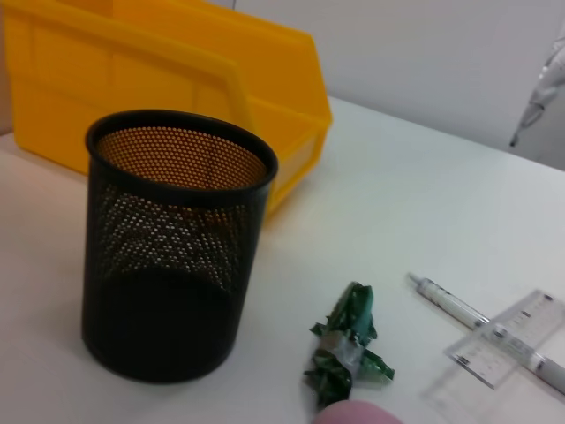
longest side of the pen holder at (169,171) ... 13 cm
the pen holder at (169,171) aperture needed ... 7 cm
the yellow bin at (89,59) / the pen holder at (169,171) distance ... 12 cm
